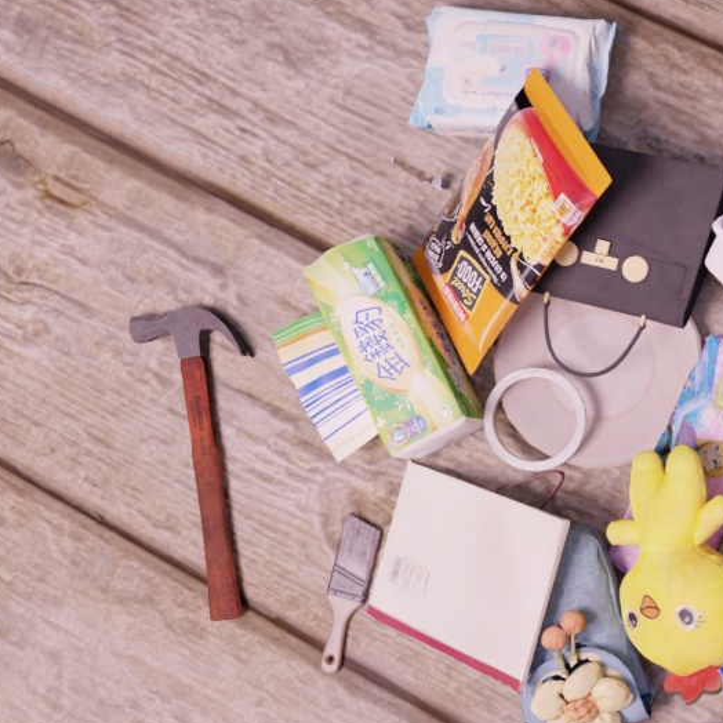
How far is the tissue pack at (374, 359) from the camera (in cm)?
114.8
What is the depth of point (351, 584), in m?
1.186
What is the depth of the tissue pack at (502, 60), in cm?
115.2
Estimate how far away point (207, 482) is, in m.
1.196
